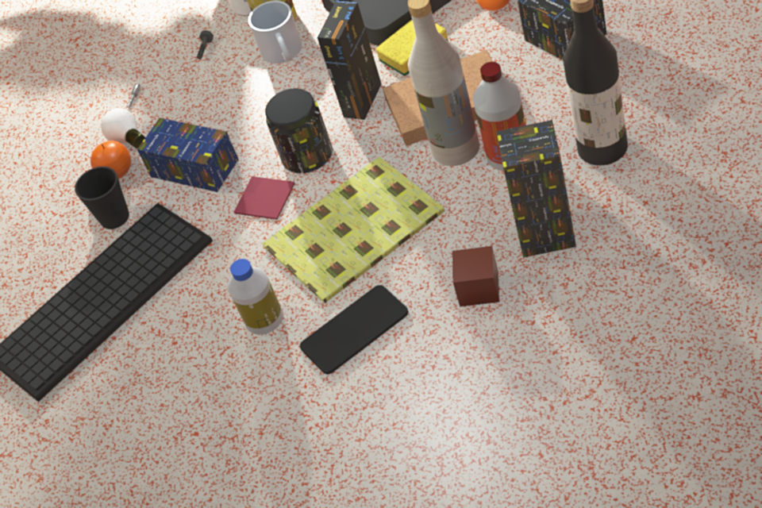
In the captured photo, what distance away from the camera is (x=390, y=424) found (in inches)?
76.35

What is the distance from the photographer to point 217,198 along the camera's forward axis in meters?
2.28

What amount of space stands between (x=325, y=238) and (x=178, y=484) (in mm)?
439

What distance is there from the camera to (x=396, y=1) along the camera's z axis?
2.48 metres

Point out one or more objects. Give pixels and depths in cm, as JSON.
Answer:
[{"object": "box", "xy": [536, 188], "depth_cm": 195.9}]

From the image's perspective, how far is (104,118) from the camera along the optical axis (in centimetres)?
237.0

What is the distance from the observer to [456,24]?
241.3 cm

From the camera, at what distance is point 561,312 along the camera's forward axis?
6.545ft

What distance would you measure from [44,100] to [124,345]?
60.0 centimetres

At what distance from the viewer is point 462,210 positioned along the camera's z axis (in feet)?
7.05

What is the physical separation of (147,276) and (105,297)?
0.229 ft

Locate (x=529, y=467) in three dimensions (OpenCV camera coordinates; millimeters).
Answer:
(190, 274, 1852)

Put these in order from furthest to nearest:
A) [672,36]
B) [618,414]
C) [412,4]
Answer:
1. [672,36]
2. [412,4]
3. [618,414]

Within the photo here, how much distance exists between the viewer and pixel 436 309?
204.5cm

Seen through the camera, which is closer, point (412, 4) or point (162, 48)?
point (412, 4)

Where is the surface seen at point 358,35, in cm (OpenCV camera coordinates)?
(-3.5, -34.0, 224.5)

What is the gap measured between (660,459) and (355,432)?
405 millimetres

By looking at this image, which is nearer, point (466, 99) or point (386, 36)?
point (466, 99)
